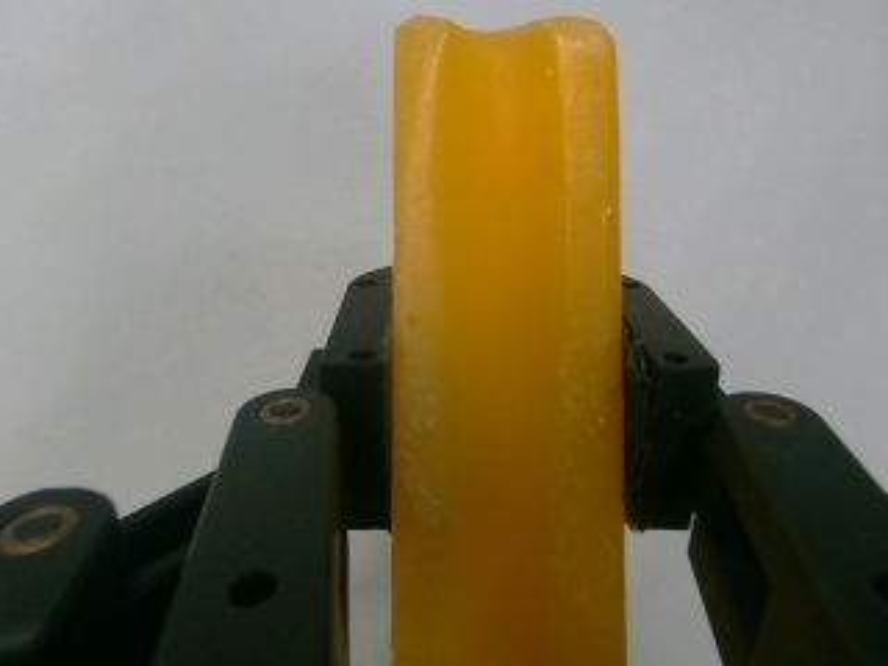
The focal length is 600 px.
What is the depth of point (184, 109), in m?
0.191
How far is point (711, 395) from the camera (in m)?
0.079
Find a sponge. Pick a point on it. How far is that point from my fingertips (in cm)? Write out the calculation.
Where the fingertips would meet: pixel (509, 367), depth: about 11.2 cm
Sponge: pixel (506, 345), depth: about 8.3 cm
Forward = object depth - fingertip depth = 8.3 - 11.2 = -2.9 cm
Right of the fingertips: about -0.3 cm
Down from the fingertips: about -0.5 cm
Distance = sqrt(forward^2 + right^2 + down^2) = sqrt((-2.9)^2 + (-0.3)^2 + (-0.5)^2) = 3.0 cm
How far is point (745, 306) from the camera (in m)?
0.198
